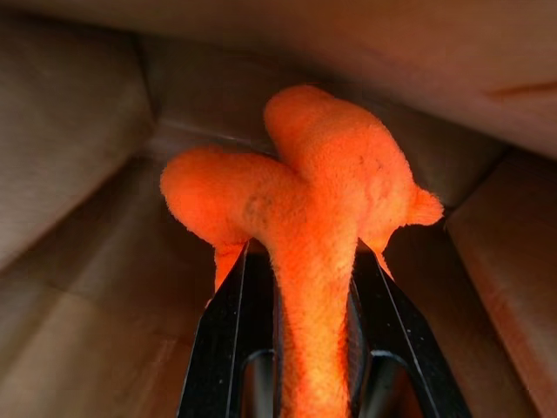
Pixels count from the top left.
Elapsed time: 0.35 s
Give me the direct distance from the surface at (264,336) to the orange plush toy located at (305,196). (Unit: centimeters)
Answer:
3.0
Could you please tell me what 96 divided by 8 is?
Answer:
96 divided by 8 is 12.
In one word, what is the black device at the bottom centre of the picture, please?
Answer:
Gripper
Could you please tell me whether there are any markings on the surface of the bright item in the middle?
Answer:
Yes, it has a few darker smudges on its surface.
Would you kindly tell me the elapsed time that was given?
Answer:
The elapsed time given is 0.35 s.
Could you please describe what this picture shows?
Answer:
A fuzzy, bright orange object with rounded lobes is between the black jaws of a gripper, with brownish, padded-looking surfaces around it.
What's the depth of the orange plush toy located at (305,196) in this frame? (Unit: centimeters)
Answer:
7.4
